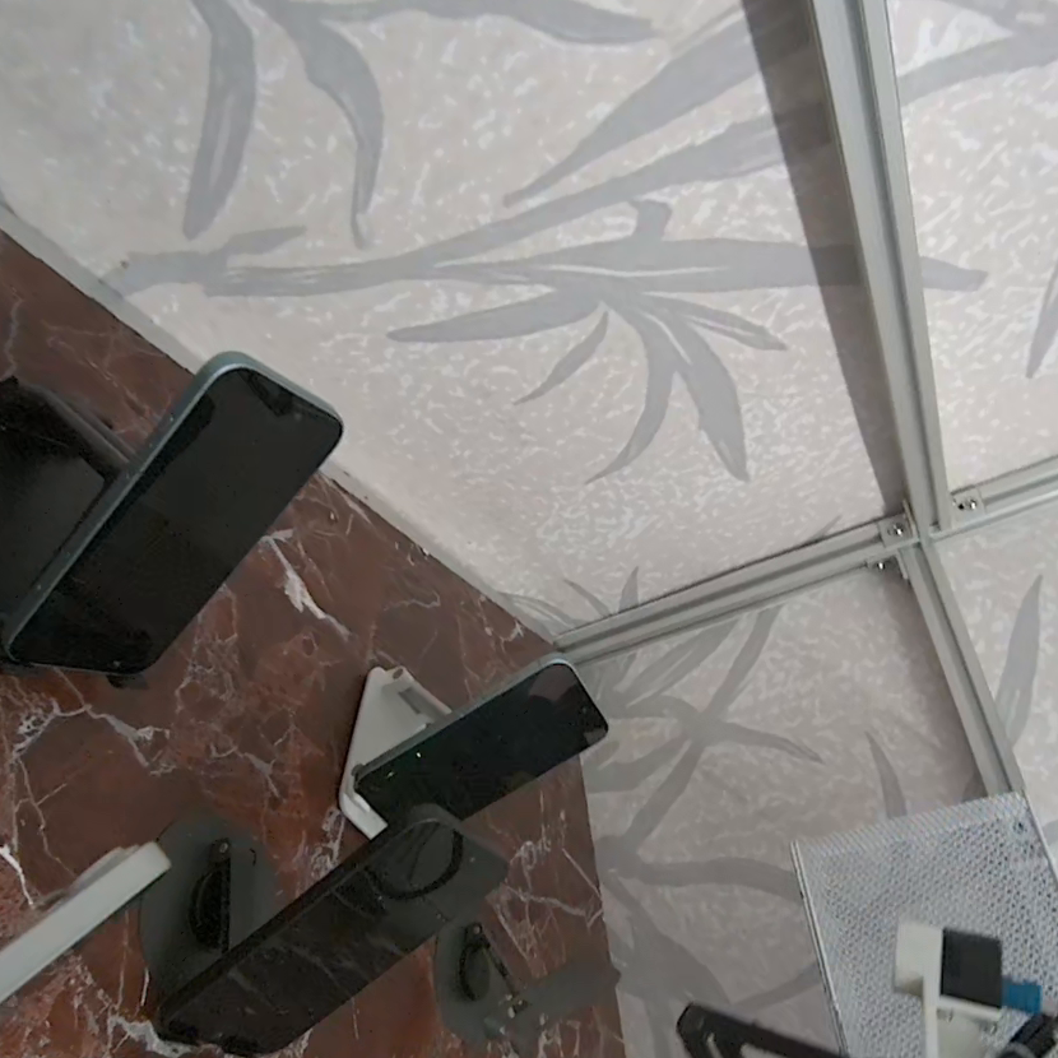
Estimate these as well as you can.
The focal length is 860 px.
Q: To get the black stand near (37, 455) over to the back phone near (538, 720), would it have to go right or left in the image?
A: Right
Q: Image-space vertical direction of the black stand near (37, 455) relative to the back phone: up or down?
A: Up
